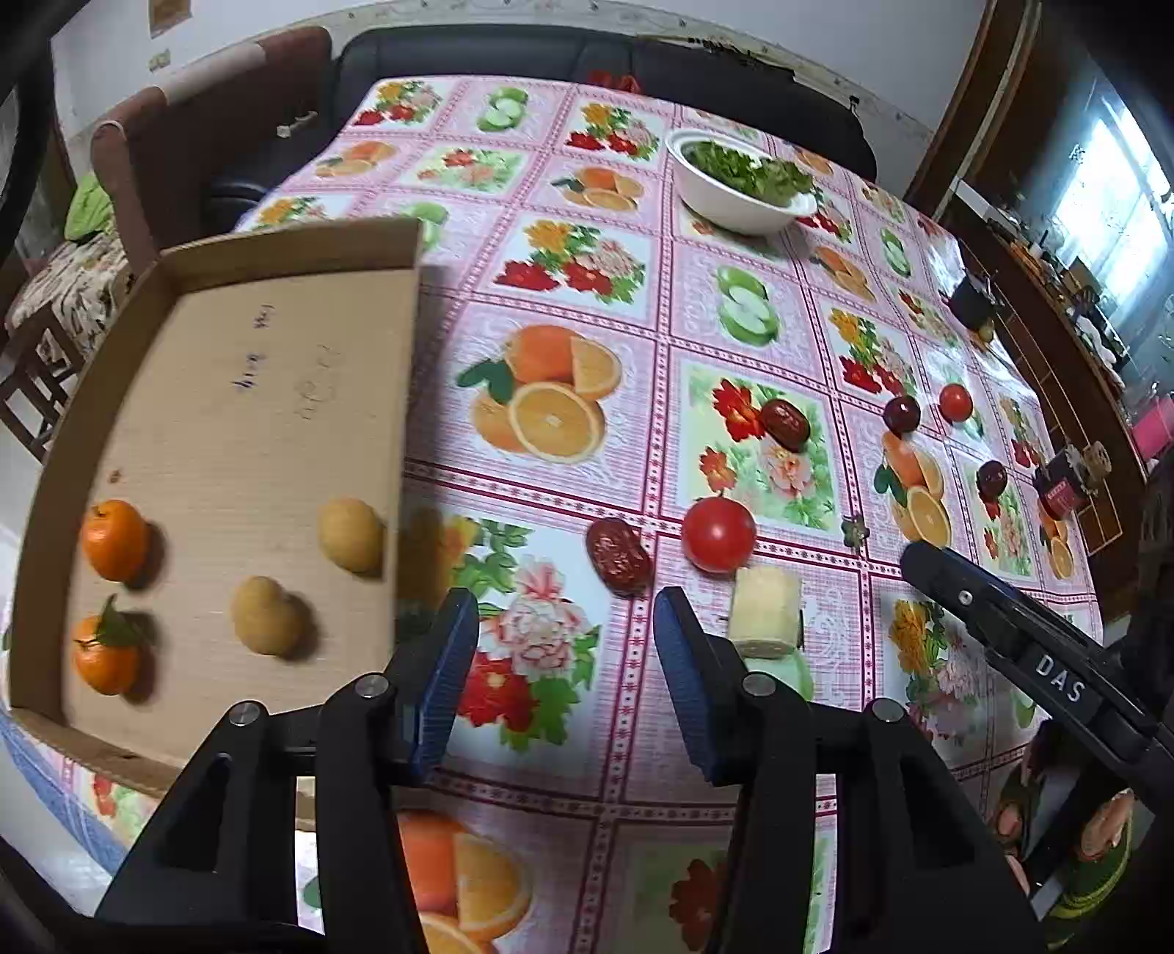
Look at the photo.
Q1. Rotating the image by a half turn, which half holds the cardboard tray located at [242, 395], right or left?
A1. right

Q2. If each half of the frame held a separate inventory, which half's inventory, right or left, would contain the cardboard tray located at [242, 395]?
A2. left

